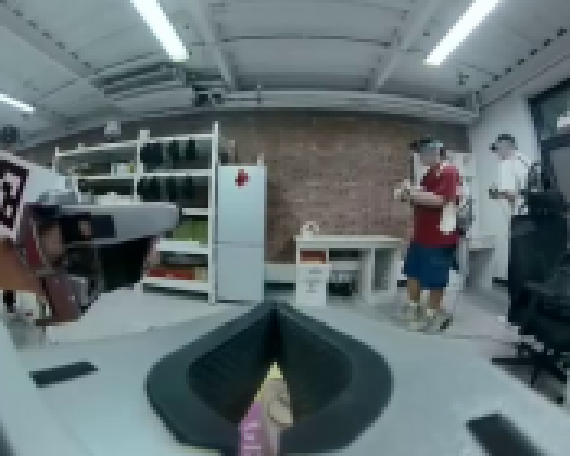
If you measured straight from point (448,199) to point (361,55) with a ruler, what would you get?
1.94 m
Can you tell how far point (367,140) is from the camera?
2.62 m
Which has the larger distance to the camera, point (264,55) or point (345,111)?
point (345,111)
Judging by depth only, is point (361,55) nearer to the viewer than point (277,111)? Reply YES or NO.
YES
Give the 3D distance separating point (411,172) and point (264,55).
2.58 m
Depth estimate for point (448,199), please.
1.31 m
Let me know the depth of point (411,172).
2.64 m
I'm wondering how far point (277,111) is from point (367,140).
1.36 m
